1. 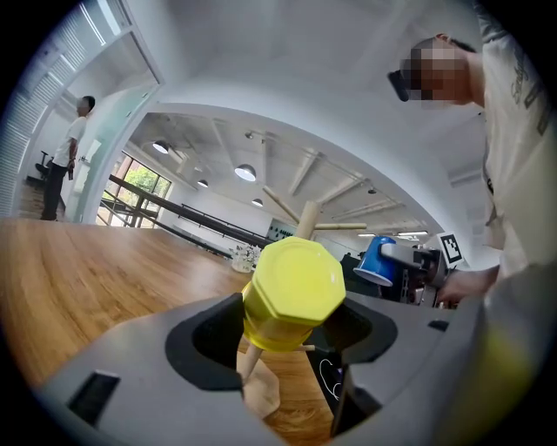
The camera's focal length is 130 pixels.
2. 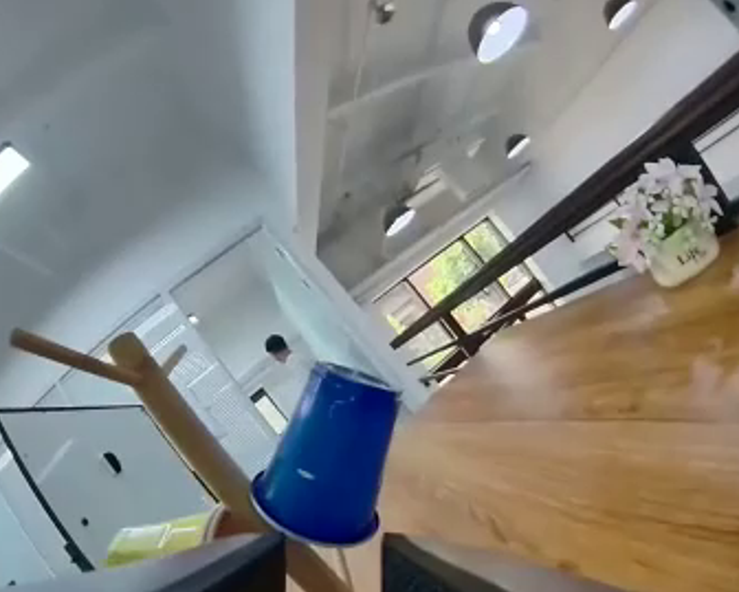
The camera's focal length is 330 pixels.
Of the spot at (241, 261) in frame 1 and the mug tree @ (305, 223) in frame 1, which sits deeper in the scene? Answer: the spot at (241, 261) in frame 1
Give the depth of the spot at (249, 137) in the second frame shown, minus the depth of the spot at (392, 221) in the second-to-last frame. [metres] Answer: -2.15 m
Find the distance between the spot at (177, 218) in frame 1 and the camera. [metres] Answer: 6.09 m
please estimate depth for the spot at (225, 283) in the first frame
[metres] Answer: 0.55 m
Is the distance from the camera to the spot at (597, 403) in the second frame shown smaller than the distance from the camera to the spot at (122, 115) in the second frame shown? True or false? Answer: true
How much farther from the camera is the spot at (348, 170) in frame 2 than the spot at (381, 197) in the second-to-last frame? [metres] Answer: 1.28 m
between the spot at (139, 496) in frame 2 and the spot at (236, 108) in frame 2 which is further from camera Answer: the spot at (236, 108) in frame 2
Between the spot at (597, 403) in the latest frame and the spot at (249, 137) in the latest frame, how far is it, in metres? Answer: 2.64 m
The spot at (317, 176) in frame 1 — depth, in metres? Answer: 4.53 m
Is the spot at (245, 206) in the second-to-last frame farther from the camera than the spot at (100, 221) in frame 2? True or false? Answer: true
